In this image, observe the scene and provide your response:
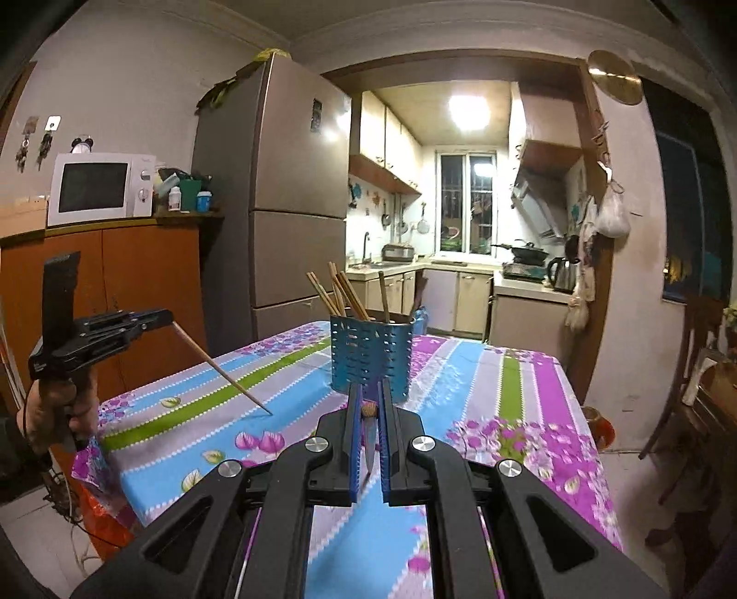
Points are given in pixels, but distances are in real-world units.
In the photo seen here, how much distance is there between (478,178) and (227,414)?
3625mm

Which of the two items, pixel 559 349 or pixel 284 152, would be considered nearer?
pixel 284 152

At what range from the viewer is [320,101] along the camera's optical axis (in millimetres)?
993

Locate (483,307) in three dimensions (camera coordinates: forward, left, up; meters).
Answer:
(2.816, -1.225, 0.066)

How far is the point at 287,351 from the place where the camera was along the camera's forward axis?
0.675m

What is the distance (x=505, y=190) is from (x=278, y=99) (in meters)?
2.970

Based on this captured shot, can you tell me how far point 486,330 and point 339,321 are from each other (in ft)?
8.517

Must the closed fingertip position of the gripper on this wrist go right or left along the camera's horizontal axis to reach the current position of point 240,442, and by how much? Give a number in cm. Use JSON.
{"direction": "left", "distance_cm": 17.3}

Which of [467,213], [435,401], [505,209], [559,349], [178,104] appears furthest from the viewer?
[467,213]

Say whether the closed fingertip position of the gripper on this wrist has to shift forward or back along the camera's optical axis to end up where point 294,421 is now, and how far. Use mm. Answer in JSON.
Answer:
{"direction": "forward", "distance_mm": 262}

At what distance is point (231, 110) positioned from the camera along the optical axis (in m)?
0.881

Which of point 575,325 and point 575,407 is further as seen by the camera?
point 575,325

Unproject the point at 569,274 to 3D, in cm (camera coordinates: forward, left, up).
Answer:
(134.2, -118.0, 23.1)

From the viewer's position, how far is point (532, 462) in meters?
0.279

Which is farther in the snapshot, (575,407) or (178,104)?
(178,104)

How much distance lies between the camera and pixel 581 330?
1100 millimetres

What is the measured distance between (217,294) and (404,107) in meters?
2.307

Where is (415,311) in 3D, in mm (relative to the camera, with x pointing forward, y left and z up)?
(2894, -492, 27)

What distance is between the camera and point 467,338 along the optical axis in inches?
119.08

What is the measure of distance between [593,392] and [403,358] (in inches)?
50.42

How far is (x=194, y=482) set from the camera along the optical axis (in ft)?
0.788

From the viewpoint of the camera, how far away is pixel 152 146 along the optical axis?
861mm

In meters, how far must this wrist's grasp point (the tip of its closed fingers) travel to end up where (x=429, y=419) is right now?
0.316

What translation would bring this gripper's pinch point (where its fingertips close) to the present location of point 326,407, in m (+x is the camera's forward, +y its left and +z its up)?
(0.308, 0.066, -0.114)

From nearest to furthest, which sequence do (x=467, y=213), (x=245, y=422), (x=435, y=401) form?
(x=245, y=422) < (x=435, y=401) < (x=467, y=213)

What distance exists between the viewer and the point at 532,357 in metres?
0.639

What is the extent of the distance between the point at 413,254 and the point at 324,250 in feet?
7.005
